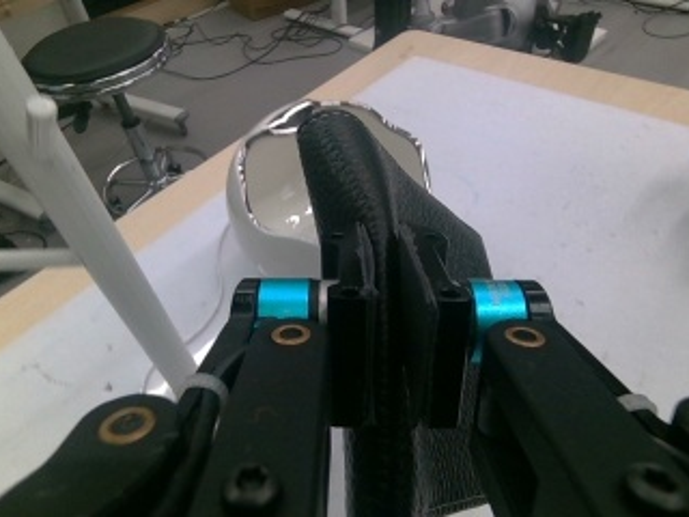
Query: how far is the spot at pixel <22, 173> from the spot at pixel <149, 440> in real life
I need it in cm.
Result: 15.1
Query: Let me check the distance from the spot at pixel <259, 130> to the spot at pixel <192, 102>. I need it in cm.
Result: 174.7
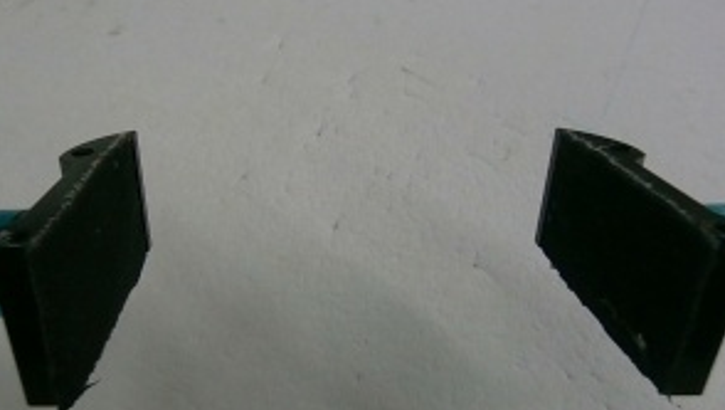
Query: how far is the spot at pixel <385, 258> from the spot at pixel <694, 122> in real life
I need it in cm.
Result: 12.6
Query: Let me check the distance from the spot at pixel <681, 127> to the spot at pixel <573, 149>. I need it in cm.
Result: 11.4
